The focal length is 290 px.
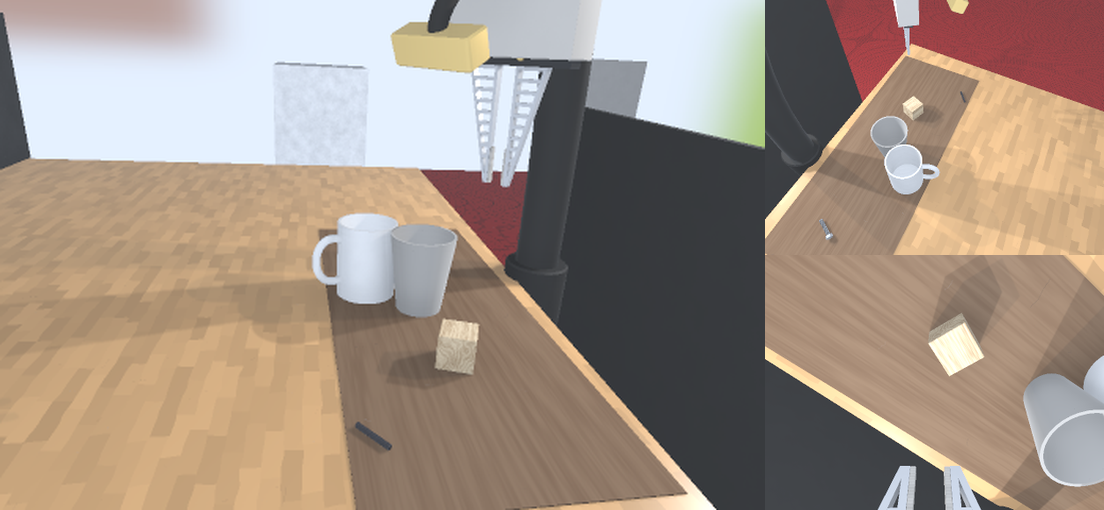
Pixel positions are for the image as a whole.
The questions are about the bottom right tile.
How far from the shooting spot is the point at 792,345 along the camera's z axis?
0.308 meters

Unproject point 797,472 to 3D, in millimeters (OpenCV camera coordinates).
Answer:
(-300, 197, 658)

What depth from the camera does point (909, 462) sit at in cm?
94.4

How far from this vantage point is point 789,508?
0.588 metres

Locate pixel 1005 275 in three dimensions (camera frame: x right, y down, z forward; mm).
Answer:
(68, -102, 275)

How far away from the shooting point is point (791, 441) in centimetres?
70.7

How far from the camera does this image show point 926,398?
333 mm

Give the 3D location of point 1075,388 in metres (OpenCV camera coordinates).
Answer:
(0.134, 0.006, 0.273)

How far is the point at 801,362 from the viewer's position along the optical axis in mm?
316

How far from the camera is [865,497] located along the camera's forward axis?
28.74 inches

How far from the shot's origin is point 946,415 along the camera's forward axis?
34.3 centimetres

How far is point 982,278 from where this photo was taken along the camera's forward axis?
27.6cm
